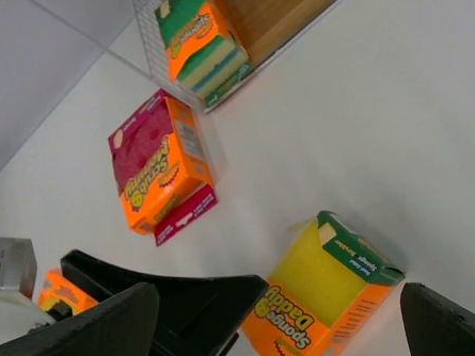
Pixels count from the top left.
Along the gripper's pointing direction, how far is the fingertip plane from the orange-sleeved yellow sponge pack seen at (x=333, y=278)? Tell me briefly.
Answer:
4 inches forward.
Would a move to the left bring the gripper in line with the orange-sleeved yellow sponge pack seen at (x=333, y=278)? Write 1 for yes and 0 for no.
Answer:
0
